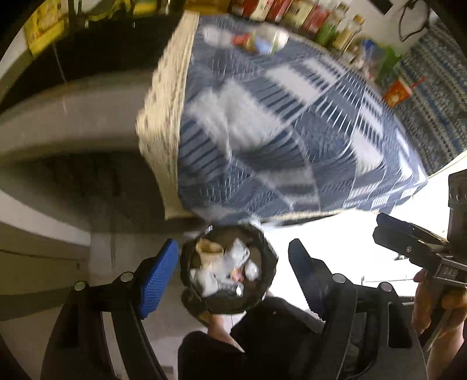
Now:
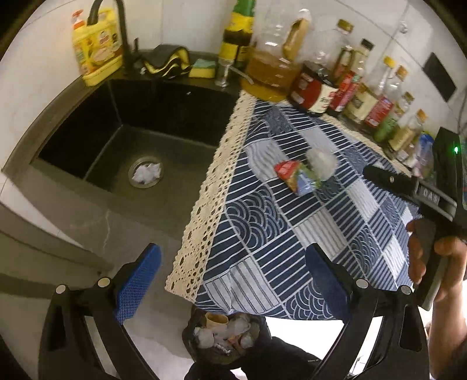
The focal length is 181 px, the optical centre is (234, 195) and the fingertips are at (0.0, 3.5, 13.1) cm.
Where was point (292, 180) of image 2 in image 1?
[250, 44]
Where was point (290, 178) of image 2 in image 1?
[247, 43]
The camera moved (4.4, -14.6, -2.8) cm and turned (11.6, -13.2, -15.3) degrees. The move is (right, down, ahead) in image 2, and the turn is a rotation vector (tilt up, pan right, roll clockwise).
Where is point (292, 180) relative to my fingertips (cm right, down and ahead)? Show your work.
Same point in image 1: (250, 44)
Lens distortion: too large to triangulate
Estimated depth ≈ 25.6 cm
Right of the camera ≈ 8.5 cm
Down from the camera ≈ -2.2 cm
From the fingertips = (right, down, depth) - fingertips = (8.5, -2.2, 25.6) - (0.0, 3.5, 13.1) = (8.5, -5.7, 12.5) cm
Between the fingers? no
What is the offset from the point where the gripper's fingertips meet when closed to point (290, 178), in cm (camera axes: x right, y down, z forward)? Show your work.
Same point in image 1: (247, 43)
Lens distortion: too large to triangulate
Estimated depth ≈ 25.7 cm
Right of the camera ≈ 8.2 cm
Down from the camera ≈ -2.5 cm
From the fingertips = (right, down, depth) - fingertips = (8.2, -2.5, 25.7) - (0.0, 3.5, 13.1) = (8.2, -6.0, 12.6) cm
Between the fingers? no
